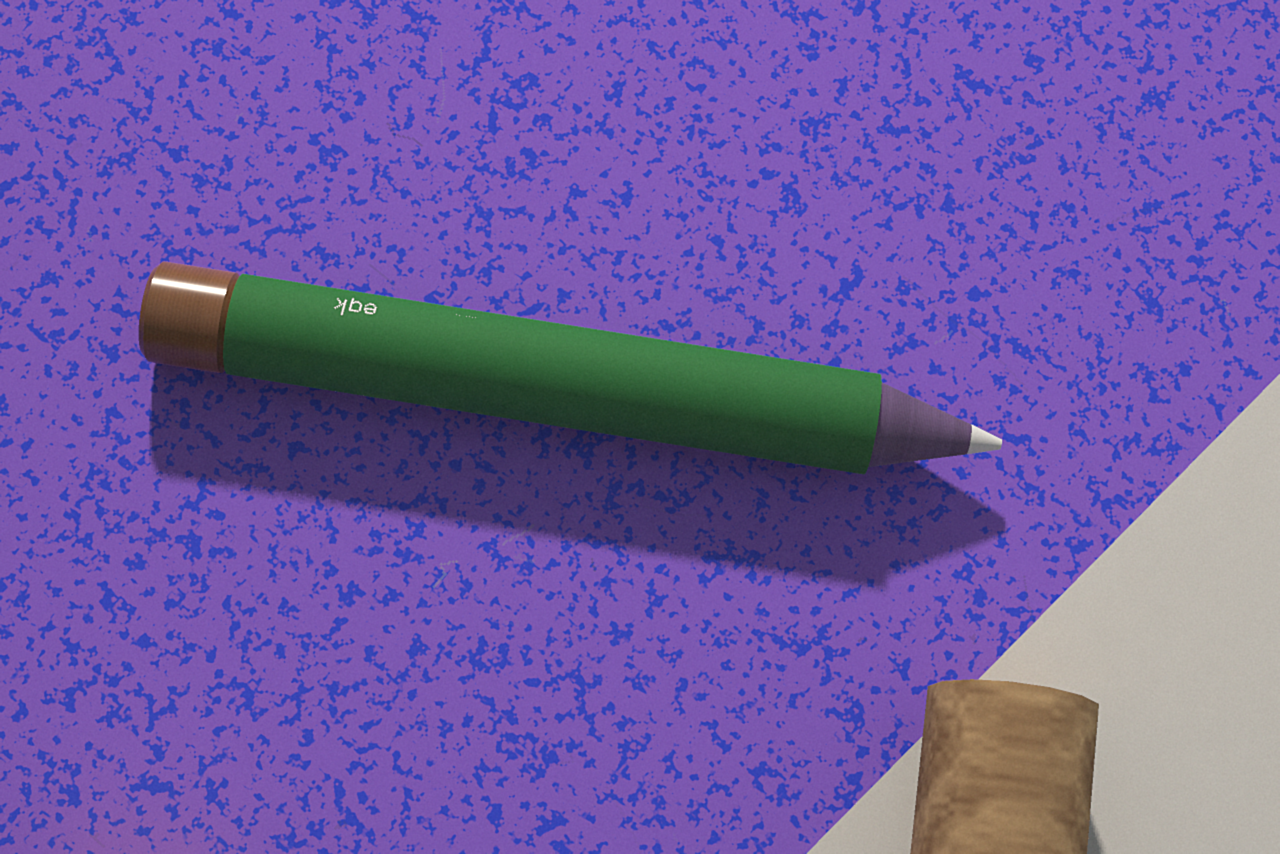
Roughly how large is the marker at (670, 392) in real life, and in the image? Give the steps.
Real size ≈ 13.1 cm
Endpoints: (140, 309), (1001, 444)
Apparent size = sqrt((1001 - 140)^2 + (444 - 309)^2) = 872 px
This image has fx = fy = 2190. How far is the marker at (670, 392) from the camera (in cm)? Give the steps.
Depth = focal length * real size / apparent size = 2190 * 13.1 / 872 = 32.9 cm
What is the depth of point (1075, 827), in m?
0.304
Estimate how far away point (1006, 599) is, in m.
0.335
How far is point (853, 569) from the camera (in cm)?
33.6
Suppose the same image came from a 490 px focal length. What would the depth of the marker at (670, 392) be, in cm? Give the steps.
Depth = focal length * real size / apparent size = 490 * 13.1 / 872 = 7.4 cm
